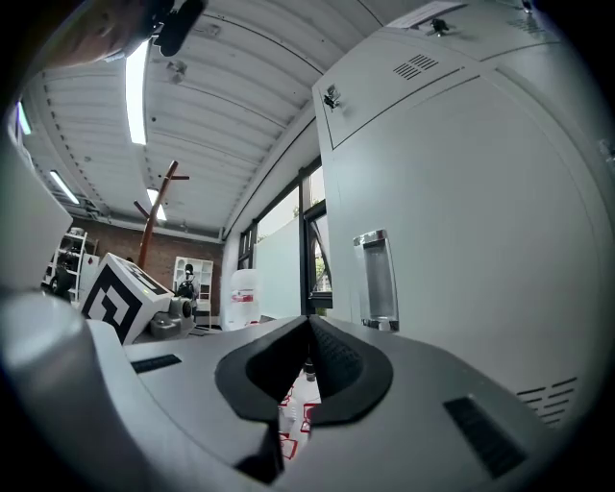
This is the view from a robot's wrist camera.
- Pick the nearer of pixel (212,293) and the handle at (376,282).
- The handle at (376,282).
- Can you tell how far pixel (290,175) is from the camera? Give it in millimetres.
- 1851 millimetres.
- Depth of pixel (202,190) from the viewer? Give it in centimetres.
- 226 centimetres.
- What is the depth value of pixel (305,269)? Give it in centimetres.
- 131 centimetres.
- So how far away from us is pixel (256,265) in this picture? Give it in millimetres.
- 2506 millimetres.
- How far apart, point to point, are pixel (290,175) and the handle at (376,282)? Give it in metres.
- 1.99 metres.
